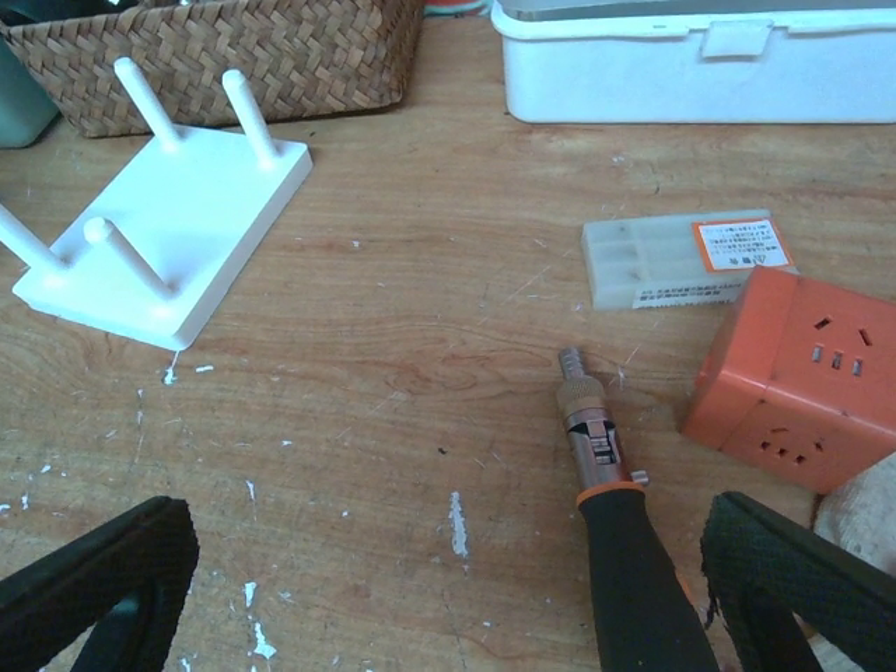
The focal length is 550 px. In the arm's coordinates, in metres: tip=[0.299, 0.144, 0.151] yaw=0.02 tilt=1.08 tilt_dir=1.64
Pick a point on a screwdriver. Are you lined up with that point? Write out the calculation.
Screwdriver: pixel (630, 560)
Where the gripper would land if lowered vertically: (484, 624)
Offset right in the picture ≈ 0.053 m
Offset up in the picture ≈ 0.017 m
Picture right, in the arm's axes = (cos(yaw), sin(yaw)) = (cos(0.02), sin(0.02)) = (1.000, 0.020)
Picture up, in the arm's axes = (-sin(yaw), cos(yaw)) = (-0.020, 1.000)
Move = offset right * picture right + offset up * picture up = 0.053 * (1.000, 0.020) + 0.017 * (-0.020, 1.000) = (0.053, 0.018) m
Target = tip + move = (0.299, 0.144) + (0.053, 0.018) = (0.352, 0.162) m
Length of the move = sqrt(0.053^2 + 0.018^2) = 0.056 m
Lined up (within 0.02 m)? 0.056 >= 0.02, so no
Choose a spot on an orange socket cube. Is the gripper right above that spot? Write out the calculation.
Orange socket cube: pixel (798, 377)
Where the gripper would land if lowered vertically: (484, 624)
Offset right in the picture ≈ 0.114 m
Offset up in the picture ≈ 0.069 m
Picture right, in the arm's axes = (cos(yaw), sin(yaw)) = (cos(0.02), sin(0.02)) = (1.000, 0.020)
Picture up, in the arm's axes = (-sin(yaw), cos(yaw)) = (-0.020, 1.000)
Move = offset right * picture right + offset up * picture up = 0.114 * (1.000, 0.020) + 0.069 * (-0.020, 1.000) = (0.113, 0.071) m
Target = tip + move = (0.299, 0.144) + (0.113, 0.071) = (0.412, 0.215) m
Length of the move = sqrt(0.113^2 + 0.071^2) = 0.133 m
Lined up (within 0.02 m)? 0.133 >= 0.02, so no
